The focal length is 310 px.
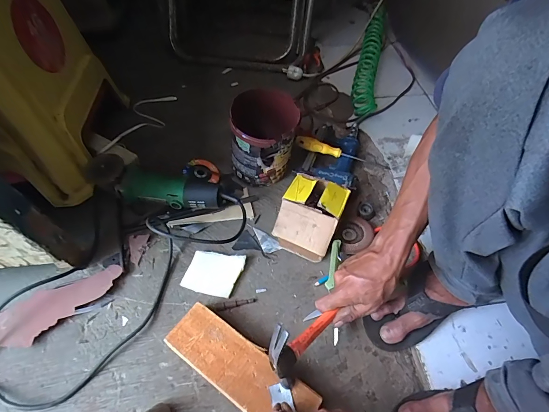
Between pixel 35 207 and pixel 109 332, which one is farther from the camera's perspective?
pixel 109 332

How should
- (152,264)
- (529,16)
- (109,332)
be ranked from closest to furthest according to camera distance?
(529,16), (109,332), (152,264)

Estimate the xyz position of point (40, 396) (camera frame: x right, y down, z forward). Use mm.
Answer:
(-341, 278, 456)

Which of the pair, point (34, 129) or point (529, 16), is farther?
point (34, 129)

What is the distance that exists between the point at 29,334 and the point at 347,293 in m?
0.501

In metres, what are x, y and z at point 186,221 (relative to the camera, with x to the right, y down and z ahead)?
(-0.178, 0.031, 0.631)

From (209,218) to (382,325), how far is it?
37.7 cm

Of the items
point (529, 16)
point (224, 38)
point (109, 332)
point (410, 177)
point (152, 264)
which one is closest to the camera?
point (529, 16)

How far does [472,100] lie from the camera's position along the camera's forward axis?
0.248 metres

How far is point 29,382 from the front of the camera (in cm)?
46.7

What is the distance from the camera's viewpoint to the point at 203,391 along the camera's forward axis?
46.9cm

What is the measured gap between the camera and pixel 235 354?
1.540ft

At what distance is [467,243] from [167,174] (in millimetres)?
550

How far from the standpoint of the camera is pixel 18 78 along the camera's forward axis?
48.4cm

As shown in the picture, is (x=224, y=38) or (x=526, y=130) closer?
(x=526, y=130)

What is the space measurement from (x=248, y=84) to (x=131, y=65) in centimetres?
37.6

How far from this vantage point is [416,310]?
498 millimetres

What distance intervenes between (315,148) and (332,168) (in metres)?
0.062

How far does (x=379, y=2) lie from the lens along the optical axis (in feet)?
3.478

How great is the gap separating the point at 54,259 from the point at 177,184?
0.798 feet

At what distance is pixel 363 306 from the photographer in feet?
1.452

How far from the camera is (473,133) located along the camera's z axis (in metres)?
0.261

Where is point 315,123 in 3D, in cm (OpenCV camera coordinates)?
(10.7, -21.8, 82.4)
